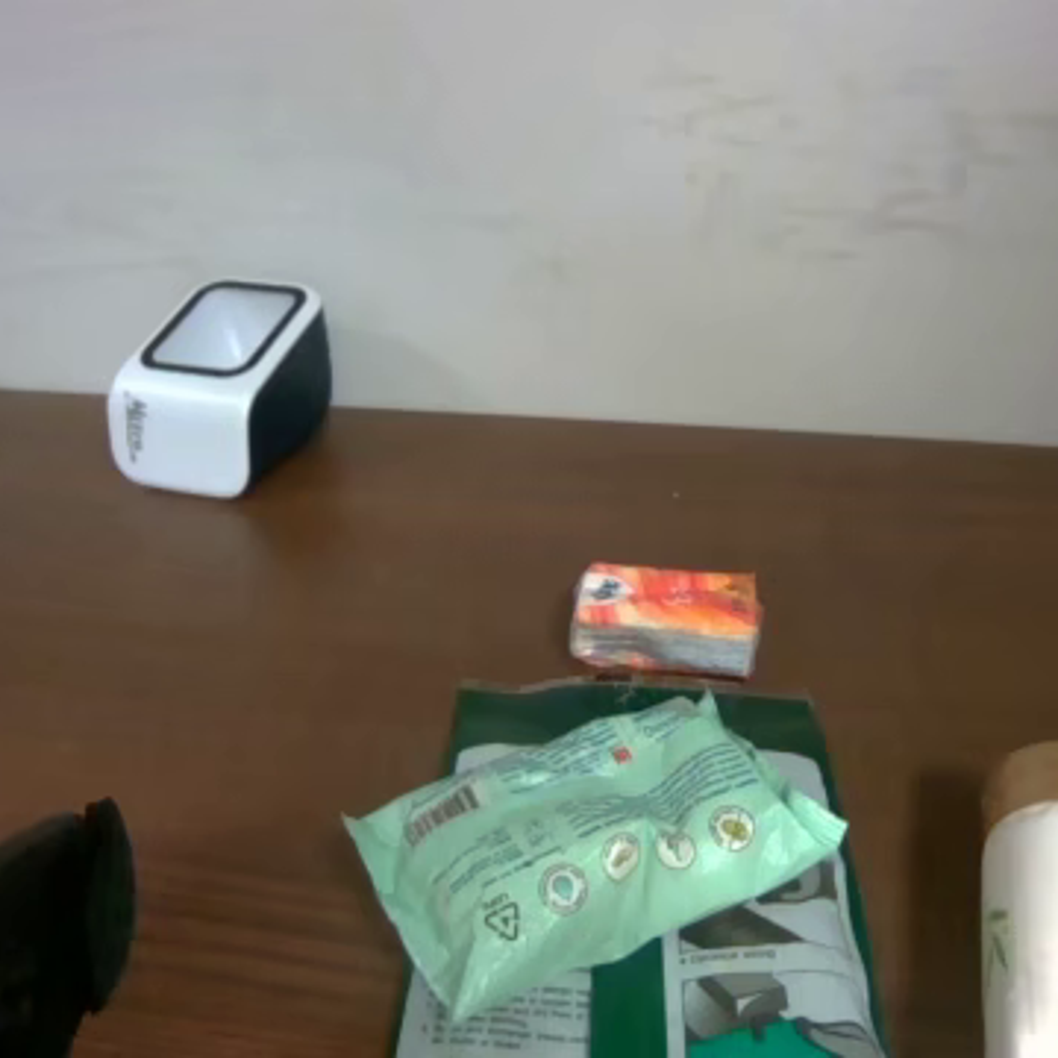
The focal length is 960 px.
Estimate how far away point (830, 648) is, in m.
0.414
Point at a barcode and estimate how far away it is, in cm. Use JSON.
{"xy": [456, 803], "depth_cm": 27.9}
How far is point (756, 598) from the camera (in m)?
0.446
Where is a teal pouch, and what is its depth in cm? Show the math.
Pixel: (562, 853)
Endpoints: (395, 923), (774, 771)
Apparent size = sqrt((774 - 395)^2 + (923 - 771)^2) = 408 px
True size ≈ 11.5 cm
Distance from the camera = focal length * true size / apparent size = 960 * 11.5 / 408 = 27.1 cm
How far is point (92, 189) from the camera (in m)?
0.593
